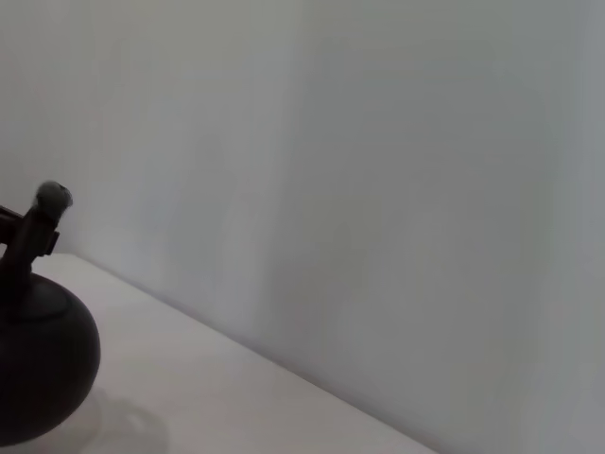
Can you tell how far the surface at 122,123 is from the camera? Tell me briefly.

70.5 centimetres or so.

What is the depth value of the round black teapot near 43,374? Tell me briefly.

30.8 centimetres, roughly.

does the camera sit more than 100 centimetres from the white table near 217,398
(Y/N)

N

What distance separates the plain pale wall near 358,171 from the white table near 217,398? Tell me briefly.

I'd say 22.6 centimetres.

